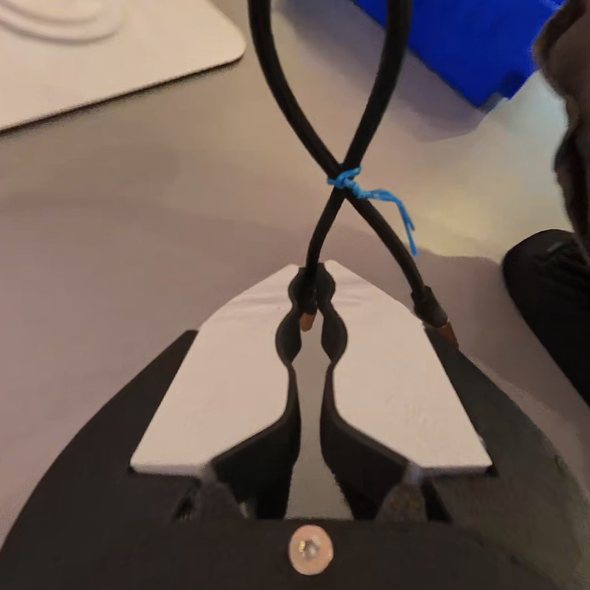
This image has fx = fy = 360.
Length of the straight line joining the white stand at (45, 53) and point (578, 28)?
Best guess: 11.9 inches.
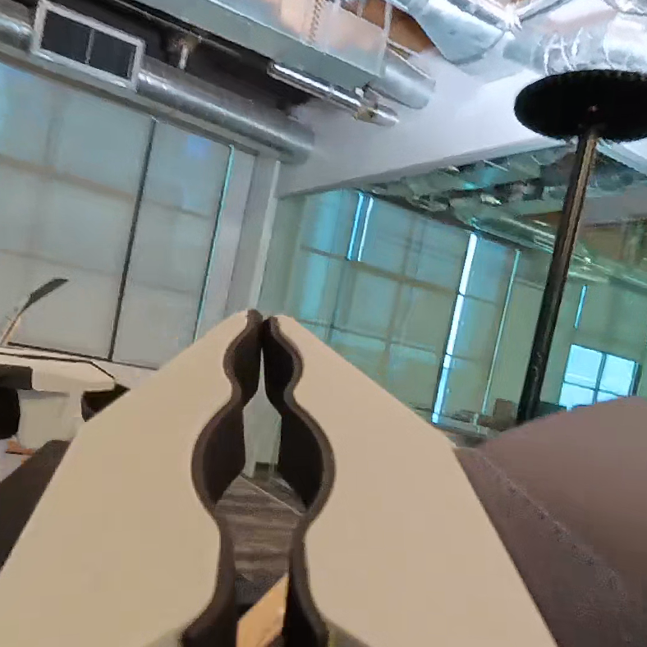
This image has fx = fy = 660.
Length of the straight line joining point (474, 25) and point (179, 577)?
Best guess: 145.9 inches.
